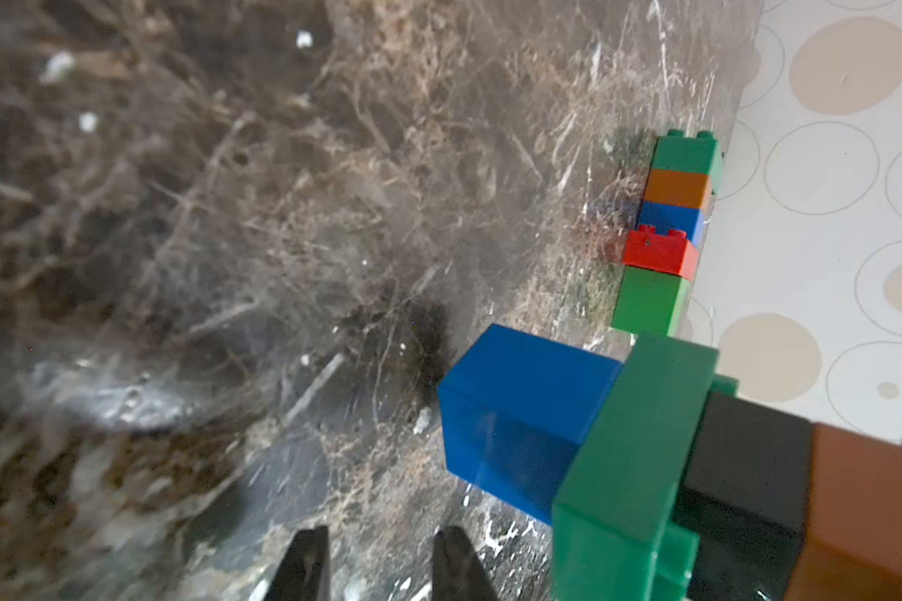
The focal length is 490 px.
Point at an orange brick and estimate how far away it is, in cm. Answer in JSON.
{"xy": [879, 594], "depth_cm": 8.2}
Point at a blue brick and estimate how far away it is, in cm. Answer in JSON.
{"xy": [523, 392], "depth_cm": 12.6}
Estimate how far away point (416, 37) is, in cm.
11.0
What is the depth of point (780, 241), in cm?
62.5
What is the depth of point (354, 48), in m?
0.096
